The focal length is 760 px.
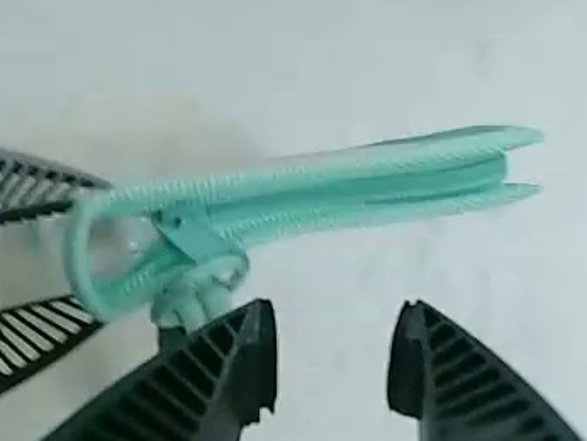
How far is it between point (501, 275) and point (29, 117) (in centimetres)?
24.9

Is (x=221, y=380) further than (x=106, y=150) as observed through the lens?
No

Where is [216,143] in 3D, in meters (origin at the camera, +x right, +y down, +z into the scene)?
(-0.039, -0.040, 0.391)

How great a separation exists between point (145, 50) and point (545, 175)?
0.232 meters

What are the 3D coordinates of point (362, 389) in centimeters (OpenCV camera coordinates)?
(3.2, 7.7, 35.1)

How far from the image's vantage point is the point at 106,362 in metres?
0.333

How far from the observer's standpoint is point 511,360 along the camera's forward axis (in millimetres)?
373

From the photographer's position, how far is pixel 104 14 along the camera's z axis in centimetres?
41.2

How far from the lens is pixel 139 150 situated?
1.251ft

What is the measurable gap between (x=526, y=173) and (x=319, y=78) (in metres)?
0.128

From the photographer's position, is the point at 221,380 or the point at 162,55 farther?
the point at 162,55

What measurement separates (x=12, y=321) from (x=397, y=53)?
31.2cm

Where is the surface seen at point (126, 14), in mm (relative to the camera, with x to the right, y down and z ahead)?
(-90, -112, 415)

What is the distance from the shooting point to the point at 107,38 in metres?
0.406

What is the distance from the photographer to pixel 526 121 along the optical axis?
17.42 inches

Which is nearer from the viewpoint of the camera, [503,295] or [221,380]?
[221,380]

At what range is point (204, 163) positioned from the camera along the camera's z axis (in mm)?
385

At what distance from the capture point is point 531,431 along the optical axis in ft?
0.320

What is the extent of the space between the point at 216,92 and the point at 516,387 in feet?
1.048

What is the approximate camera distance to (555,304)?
39.2 cm

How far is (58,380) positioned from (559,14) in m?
0.374
